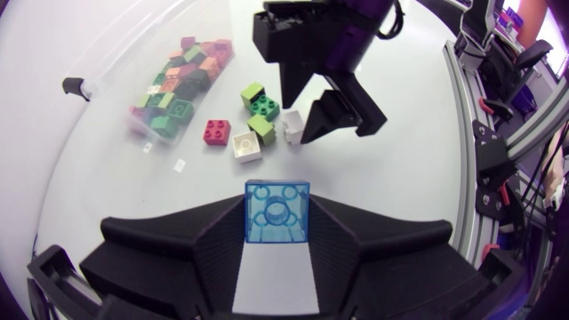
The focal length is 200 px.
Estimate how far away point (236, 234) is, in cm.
8.0
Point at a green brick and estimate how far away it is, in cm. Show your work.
Position in the image: (263, 127)
Endpoints: (253, 117), (273, 140)
Size in the image = √((273 − 253)² + (140 − 117)²) = 30 px
True size ≈ 4.1 cm
Depth = focal length × true size / size in the image = 200 × 4.1 / 30 = 27.3 cm
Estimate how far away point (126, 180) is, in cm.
27.1
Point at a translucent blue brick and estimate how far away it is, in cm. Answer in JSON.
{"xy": [276, 196], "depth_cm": 9.7}
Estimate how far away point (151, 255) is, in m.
0.040
